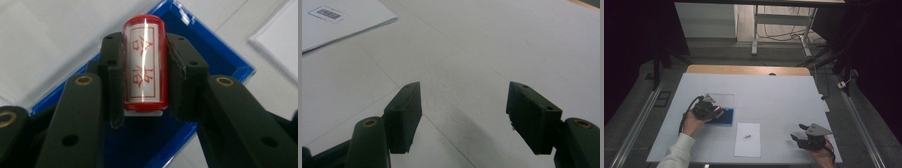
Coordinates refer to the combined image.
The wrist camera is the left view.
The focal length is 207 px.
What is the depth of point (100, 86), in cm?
7.6
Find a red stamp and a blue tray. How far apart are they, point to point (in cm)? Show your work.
Red stamp: at (144, 64), depth ≈ 10.0 cm
Blue tray: at (222, 58), depth ≈ 14.6 cm
Difference across the image ≈ 5.9 cm
Depth difference = 14.6 - 10.0 = 4.6 cm
Total distance = √(difference across the image² + depth difference²) = √(5.9² + 4.6²) = 7.5 cm
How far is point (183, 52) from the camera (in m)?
0.092
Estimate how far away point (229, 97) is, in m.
0.070
